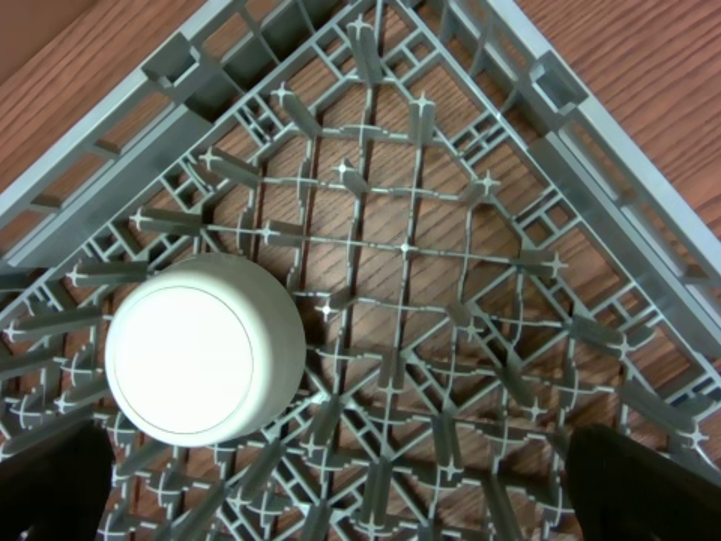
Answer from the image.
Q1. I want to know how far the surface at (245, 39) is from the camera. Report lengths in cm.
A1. about 28.7 cm

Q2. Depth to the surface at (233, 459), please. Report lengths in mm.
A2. about 349 mm

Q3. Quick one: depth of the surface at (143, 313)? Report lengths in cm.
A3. about 25.9 cm

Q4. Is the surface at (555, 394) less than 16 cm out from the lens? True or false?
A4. false

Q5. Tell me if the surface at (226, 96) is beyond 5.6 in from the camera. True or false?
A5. true

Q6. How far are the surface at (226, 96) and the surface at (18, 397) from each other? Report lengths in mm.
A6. about 279 mm

